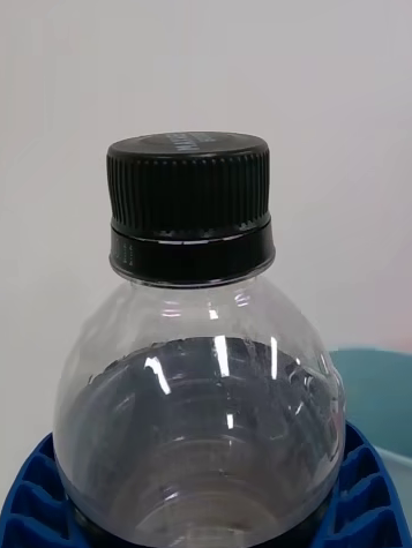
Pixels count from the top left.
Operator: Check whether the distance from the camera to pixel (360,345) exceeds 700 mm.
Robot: No
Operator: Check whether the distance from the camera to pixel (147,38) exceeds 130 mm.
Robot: Yes
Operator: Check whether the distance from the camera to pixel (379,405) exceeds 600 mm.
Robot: No
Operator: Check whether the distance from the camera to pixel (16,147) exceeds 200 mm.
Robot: Yes
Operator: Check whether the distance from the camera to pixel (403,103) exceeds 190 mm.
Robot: Yes
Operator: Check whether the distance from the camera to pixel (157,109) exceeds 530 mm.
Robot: No
